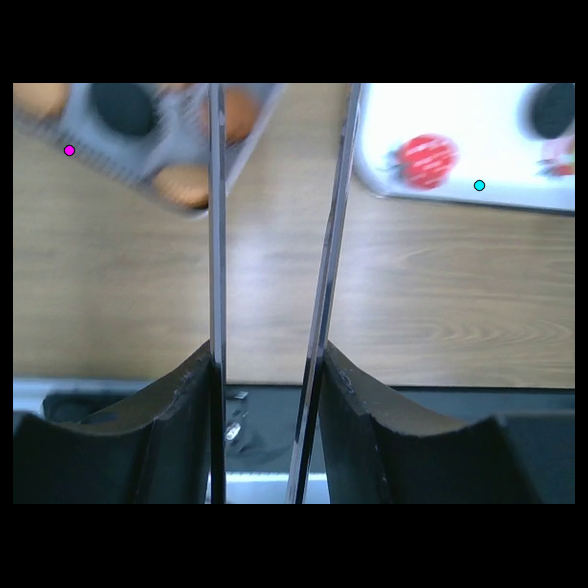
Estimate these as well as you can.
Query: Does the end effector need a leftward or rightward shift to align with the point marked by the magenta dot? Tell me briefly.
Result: The answer is left.
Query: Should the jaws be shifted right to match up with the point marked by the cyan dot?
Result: yes
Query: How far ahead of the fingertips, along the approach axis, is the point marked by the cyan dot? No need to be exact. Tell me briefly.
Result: 21 centimeters from the fingertips.
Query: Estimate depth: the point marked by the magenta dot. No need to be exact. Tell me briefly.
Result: Looks like 29 centimeters.
